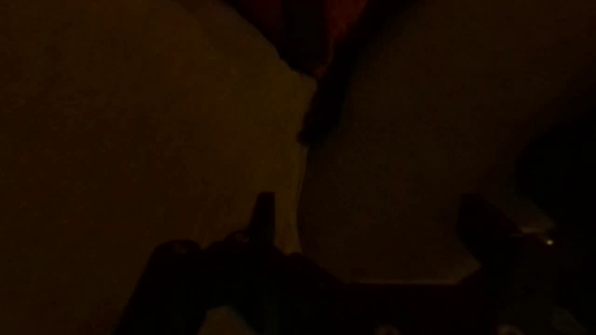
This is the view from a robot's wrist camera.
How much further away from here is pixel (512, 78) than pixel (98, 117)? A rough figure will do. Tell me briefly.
3 inches more distance.
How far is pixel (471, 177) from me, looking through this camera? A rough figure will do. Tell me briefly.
14 inches or so.
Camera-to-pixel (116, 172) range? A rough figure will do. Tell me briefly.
Roughly 10 inches from the viewpoint.
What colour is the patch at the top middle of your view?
Dark red
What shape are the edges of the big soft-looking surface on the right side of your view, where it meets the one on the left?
Its edges look rounded and curved.
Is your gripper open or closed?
It looks open, with a wide gap between the dark parts at the bottom of the view.
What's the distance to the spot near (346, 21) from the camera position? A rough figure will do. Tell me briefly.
Looks like 17 inches.
